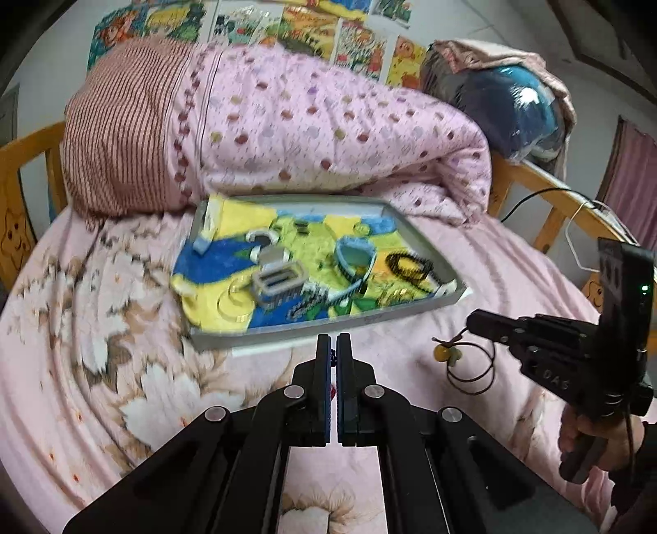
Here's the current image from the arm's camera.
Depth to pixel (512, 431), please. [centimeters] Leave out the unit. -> 18.1
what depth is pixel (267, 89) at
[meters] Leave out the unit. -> 0.325
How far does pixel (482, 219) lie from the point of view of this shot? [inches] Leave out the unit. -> 21.8
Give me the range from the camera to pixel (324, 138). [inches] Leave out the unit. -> 13.8
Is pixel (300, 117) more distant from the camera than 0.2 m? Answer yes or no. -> yes
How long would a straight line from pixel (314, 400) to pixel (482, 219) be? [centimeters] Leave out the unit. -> 64.8
